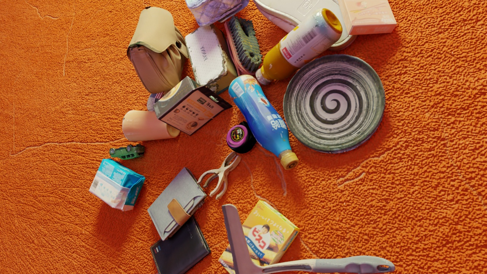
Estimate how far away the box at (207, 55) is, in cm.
81.3
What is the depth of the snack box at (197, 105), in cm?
75.1
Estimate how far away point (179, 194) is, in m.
0.719
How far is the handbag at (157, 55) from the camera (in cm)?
81.9
